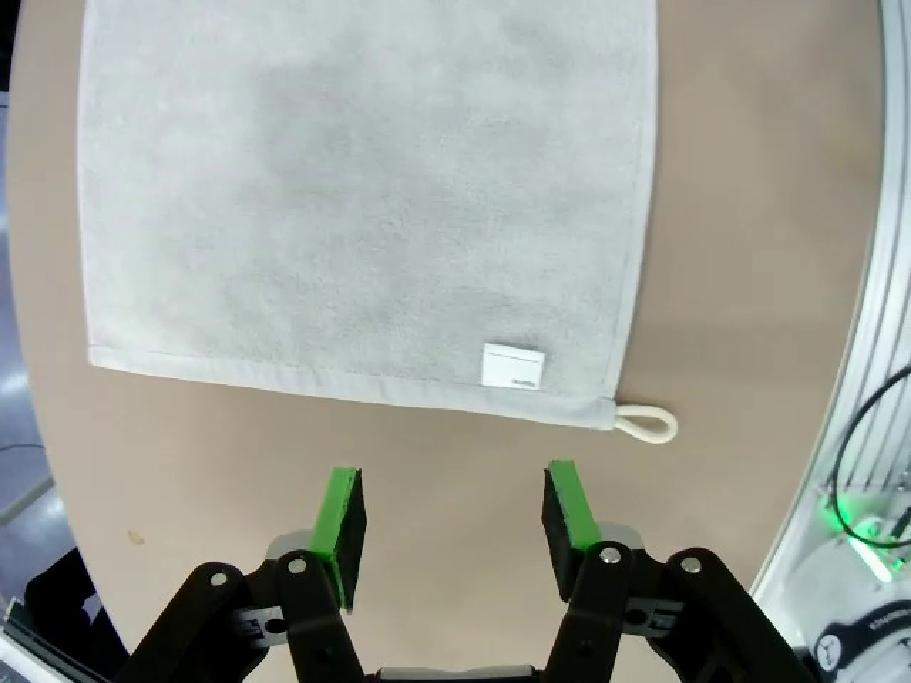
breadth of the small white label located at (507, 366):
22 millimeters
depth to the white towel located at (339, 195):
256 millimeters
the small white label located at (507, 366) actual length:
31 millimeters
